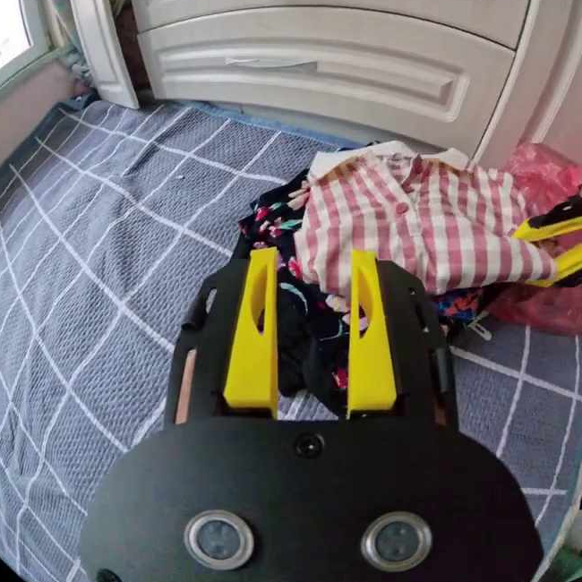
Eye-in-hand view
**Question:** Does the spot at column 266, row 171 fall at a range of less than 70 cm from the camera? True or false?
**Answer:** True.

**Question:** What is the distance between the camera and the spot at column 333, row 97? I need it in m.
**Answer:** 0.398 m.

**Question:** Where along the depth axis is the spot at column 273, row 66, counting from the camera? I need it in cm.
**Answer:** 36.8 cm.

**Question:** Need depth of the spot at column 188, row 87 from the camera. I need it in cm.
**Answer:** 49.8 cm.

